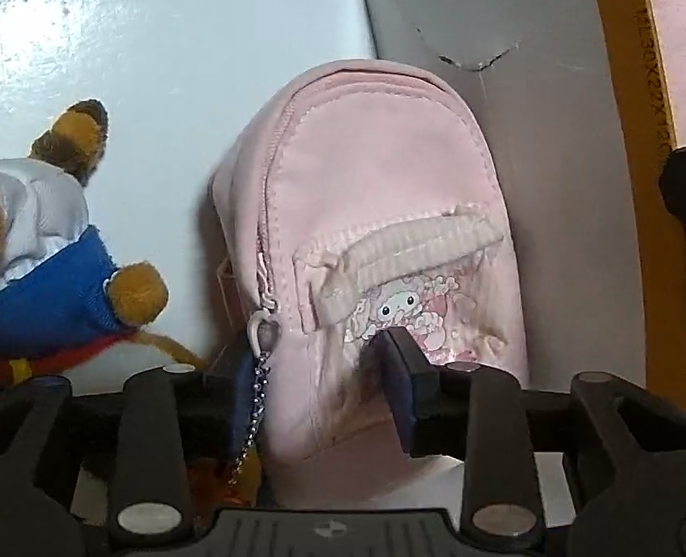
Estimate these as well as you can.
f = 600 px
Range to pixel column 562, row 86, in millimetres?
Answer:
~140 mm
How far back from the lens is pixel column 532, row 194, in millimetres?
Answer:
~162 mm
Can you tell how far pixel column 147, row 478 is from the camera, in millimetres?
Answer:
~72 mm
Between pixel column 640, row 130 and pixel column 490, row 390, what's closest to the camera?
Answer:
Pixel column 490, row 390
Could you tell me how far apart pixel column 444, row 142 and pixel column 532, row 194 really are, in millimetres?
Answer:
~30 mm
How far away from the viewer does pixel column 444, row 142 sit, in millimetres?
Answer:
~154 mm
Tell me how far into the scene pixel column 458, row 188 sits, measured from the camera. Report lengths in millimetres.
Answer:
~155 mm
